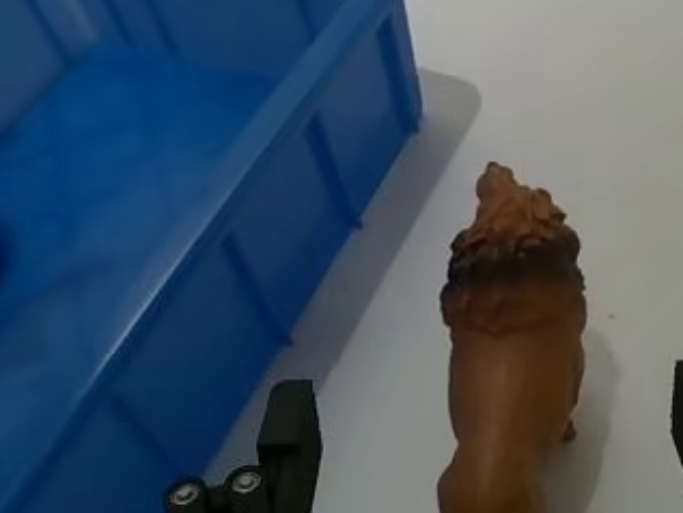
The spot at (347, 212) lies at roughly 0.28 m from the camera.
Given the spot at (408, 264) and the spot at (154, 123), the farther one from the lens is the spot at (154, 123).
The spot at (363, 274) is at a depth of 0.27 m.
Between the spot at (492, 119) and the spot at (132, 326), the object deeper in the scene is the spot at (492, 119).
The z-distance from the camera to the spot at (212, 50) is 0.34 m.
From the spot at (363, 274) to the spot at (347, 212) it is 0.02 m.
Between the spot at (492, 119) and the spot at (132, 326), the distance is 0.16 m.
